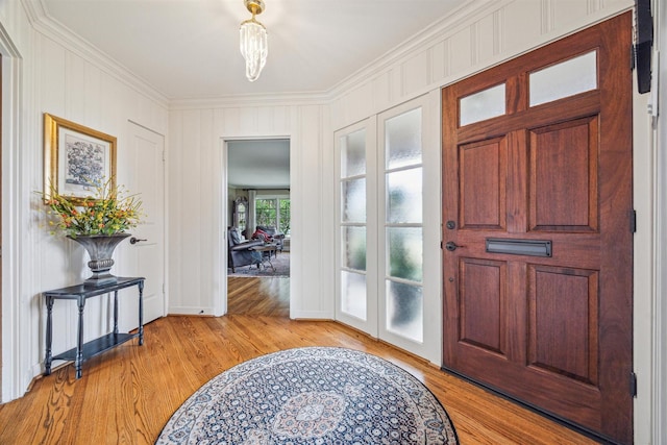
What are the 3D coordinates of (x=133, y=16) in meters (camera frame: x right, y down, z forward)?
(-1.40, -1.45, 2.03)

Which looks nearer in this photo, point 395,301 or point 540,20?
point 540,20

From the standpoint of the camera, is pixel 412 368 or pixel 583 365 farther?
pixel 412 368

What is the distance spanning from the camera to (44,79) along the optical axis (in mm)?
2070

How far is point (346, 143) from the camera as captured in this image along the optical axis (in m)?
3.08

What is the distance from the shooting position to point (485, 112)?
189cm

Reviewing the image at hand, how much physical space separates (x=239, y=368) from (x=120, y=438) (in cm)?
77

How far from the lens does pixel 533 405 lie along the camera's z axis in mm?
1637

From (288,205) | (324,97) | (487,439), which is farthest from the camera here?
(288,205)

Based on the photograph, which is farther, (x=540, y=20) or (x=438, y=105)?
(x=438, y=105)

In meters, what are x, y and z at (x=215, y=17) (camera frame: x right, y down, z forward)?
(-0.82, -1.43, 2.02)

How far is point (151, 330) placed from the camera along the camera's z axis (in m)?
2.91

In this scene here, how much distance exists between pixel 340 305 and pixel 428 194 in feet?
5.14

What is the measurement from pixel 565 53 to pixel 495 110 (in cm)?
41

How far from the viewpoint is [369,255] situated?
272 cm

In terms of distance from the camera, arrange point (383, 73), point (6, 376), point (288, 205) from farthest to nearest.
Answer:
point (288, 205) > point (383, 73) > point (6, 376)

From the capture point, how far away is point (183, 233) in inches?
134

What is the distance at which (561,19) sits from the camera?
60.5 inches

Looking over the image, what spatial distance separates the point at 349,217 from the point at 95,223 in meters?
2.14

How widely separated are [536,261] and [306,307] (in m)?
2.28

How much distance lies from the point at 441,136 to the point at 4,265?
294 centimetres

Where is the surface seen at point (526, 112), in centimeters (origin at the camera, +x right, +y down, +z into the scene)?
(112, -64, 167)

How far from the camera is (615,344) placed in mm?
1369
